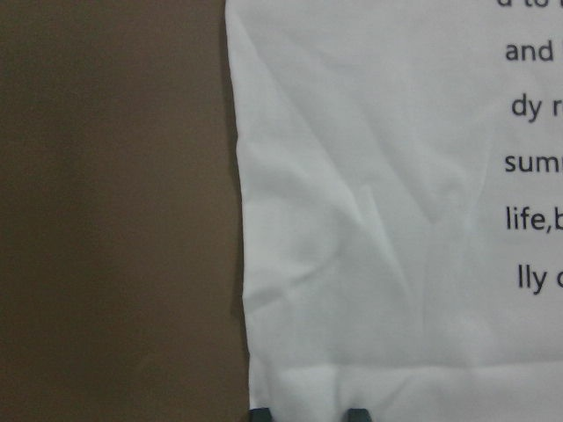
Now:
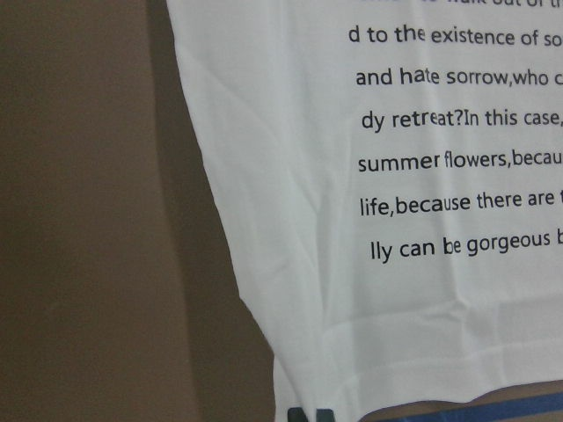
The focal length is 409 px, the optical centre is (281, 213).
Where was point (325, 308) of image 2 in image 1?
[461, 351]
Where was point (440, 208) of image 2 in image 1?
out of view
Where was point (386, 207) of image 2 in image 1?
[542, 219]
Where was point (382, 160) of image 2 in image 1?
[538, 159]
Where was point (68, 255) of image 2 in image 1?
[142, 266]
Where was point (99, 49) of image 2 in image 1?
[189, 17]
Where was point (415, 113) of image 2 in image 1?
out of view
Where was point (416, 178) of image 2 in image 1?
out of view
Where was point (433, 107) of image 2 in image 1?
out of view
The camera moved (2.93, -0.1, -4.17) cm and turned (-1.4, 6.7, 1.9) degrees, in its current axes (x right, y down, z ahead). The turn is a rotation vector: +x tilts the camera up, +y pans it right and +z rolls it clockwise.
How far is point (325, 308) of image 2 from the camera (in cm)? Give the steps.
In image 1: (461, 351)
Lens distortion: small
With the camera's turn undone = (461, 351) rotated by (1.4, -6.7, -1.9) degrees = (409, 329)
Parallax in x = 409 − 325 = 84 px
Pixels from centre = 409 − 281 = 128 px
Depth = (focal length × move right − pixels from centre × move ahead) / parallax = (409 × 2.93 − 128 × (-4.17)) / 84 = (1198.37 − (-533.76)) / 84 = 1732.13 / 84 = 20.6 cm
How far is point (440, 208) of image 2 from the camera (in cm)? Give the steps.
In image 1: out of view, so can't triangulate
Depth by eye ≈ 21.9 cm
